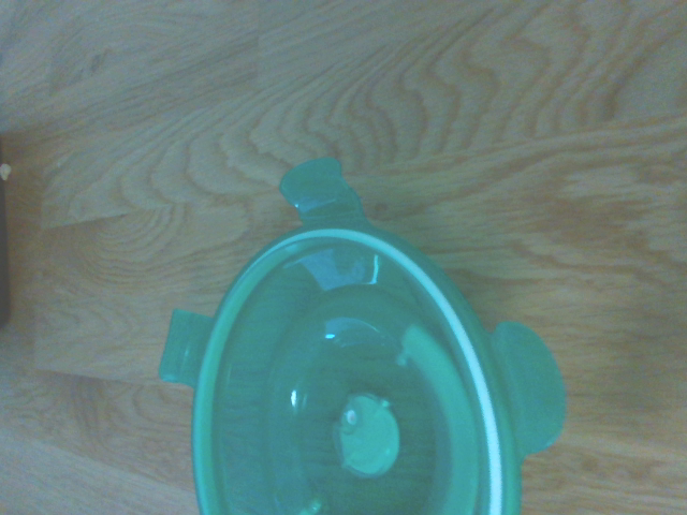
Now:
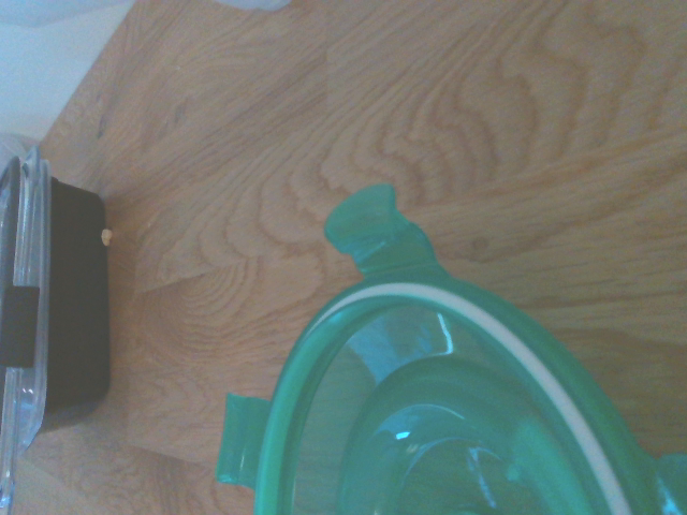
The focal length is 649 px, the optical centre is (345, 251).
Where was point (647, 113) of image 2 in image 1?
[497, 130]
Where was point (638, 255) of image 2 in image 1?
[484, 222]
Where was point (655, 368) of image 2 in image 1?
[489, 293]
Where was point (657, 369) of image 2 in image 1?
[490, 294]
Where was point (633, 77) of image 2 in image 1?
[490, 105]
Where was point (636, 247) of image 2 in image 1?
[483, 217]
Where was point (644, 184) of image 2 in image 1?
[491, 176]
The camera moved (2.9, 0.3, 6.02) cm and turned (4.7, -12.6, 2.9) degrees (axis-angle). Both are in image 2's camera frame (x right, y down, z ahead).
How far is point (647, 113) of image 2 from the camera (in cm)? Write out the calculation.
Match in image 1: (497, 130)
Lens distortion: small
Corrected for the turn = (497, 130) rotated by (-4.7, 12.6, -2.9) degrees = (650, 165)
Shift in y = 165 − 113 = 52 px
Pixels from centre = 165 − 251 = -86 px
Depth = (focal length × move down − pixels from centre × move ahead) / shift = (649 × 0.3 − (-86) × 6.02) / 52 = (194.7 − (-517.72)) / 52 = 712.42 / 52 = 13.7 cm
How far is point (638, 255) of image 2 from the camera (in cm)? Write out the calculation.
Match in image 1: (484, 222)
Lens distortion: small
Corrected for the turn = (484, 222) rotated by (-4.7, 12.6, -2.9) degrees = (643, 264)
Shift in y = 264 − 255 = 9 px, too small to triangulate
Depth by eye ≈ 13.4 cm
